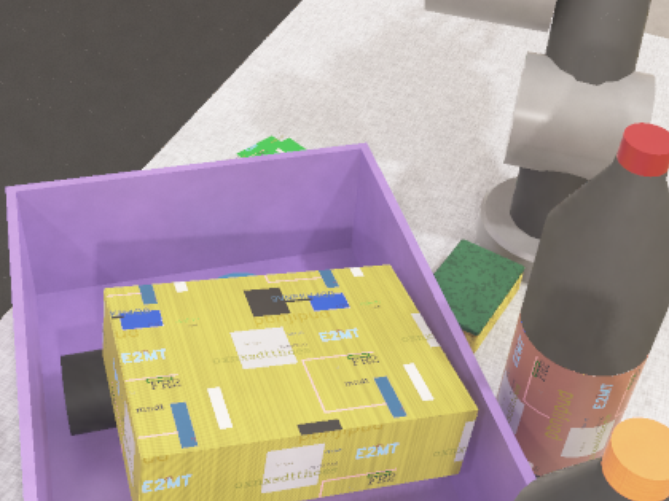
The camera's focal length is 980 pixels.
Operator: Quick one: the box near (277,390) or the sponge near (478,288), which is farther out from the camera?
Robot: The sponge.
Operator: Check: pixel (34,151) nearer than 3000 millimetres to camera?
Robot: Yes.
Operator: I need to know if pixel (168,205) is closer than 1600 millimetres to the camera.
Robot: Yes.
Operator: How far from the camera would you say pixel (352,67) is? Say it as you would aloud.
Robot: One thousand one hundred forty-nine millimetres.
